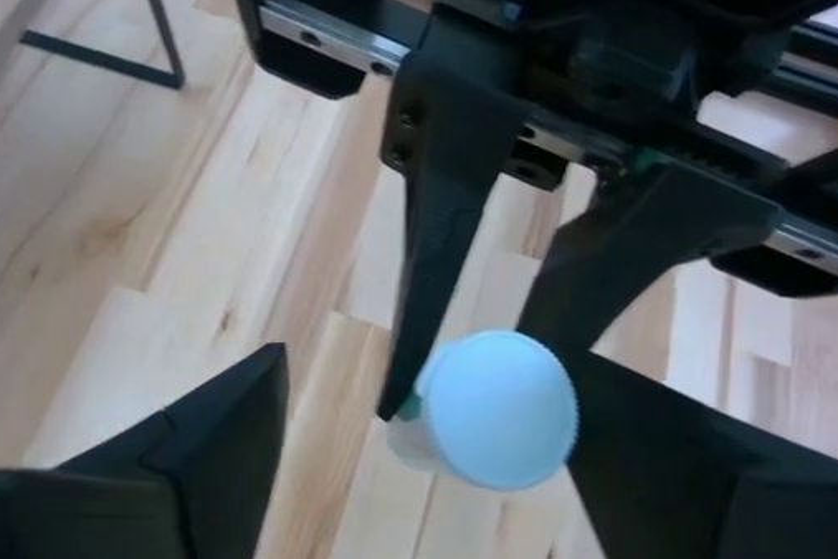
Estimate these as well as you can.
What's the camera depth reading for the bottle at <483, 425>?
Roughly 3.3 in
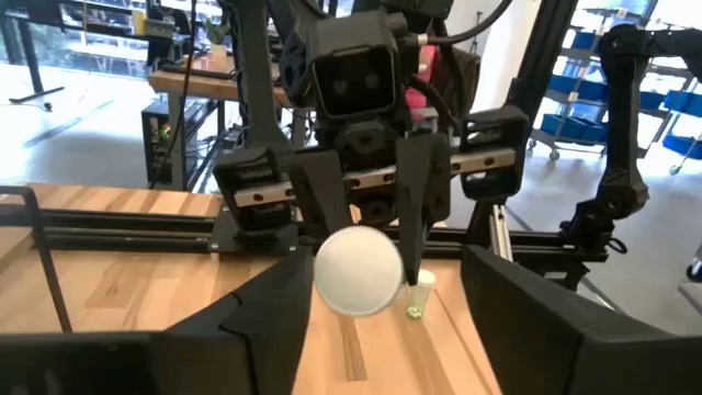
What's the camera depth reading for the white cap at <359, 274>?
Roughly 3.9 in
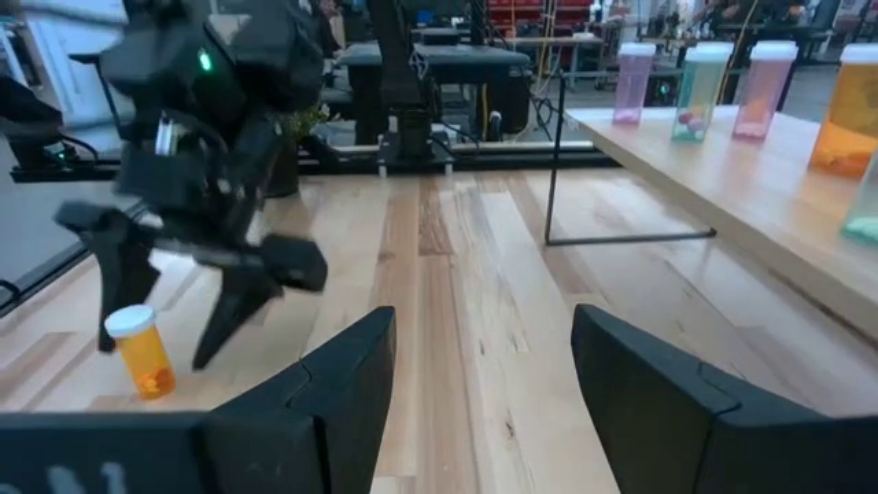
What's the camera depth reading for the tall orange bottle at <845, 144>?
Roughly 9.8 in
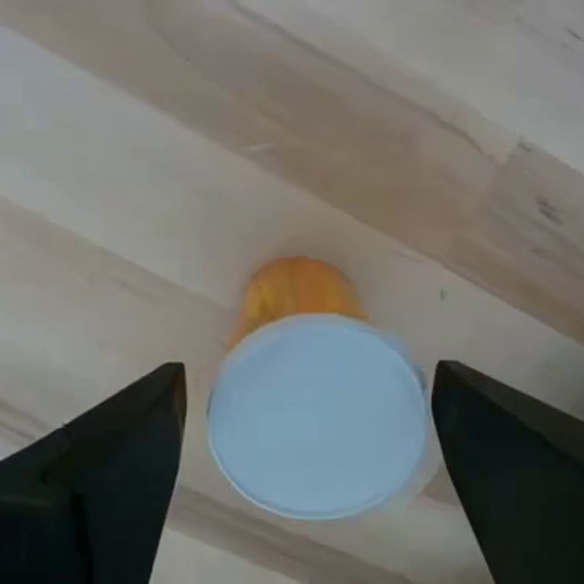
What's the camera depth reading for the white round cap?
Roughly 4.0 in
